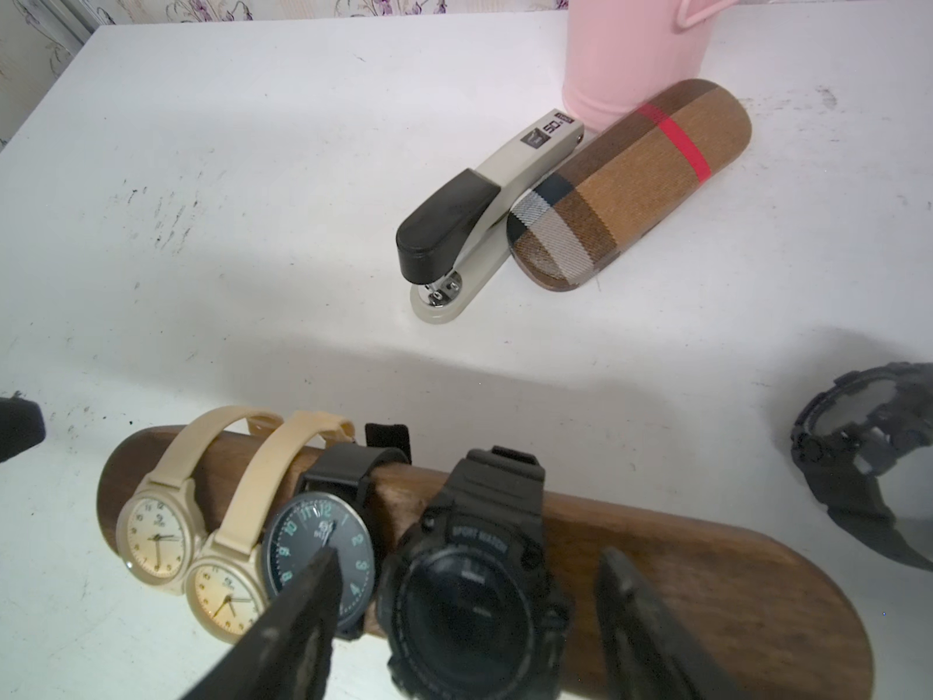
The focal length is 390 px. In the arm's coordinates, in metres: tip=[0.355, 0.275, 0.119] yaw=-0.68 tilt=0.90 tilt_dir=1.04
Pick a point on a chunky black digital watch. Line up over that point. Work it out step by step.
Chunky black digital watch: pixel (879, 445)
Going straight down, the gripper lands at: (471, 568)
Gap right in the image: about 0.146 m
Gap up in the image: about 0.039 m
Image right, in the arm's axes = (cos(yaw), sin(yaw)) = (cos(-0.68), sin(-0.68)) = (0.778, -0.629)
Image up, in the arm's axes = (-sin(yaw), cos(yaw)) = (0.629, 0.778)
Move = gap right * image right + gap up * image up = 0.146 * (0.778, -0.629) + 0.039 * (0.629, 0.778) = (0.138, -0.061) m
New position = tip + move = (0.355, 0.275) + (0.138, -0.061) = (0.493, 0.214) m
Length of the move = sqrt(0.138^2 + (-0.061)^2) = 0.151 m
Lined up to begin with (within 0.02 m)? 0.151 >= 0.02, so no
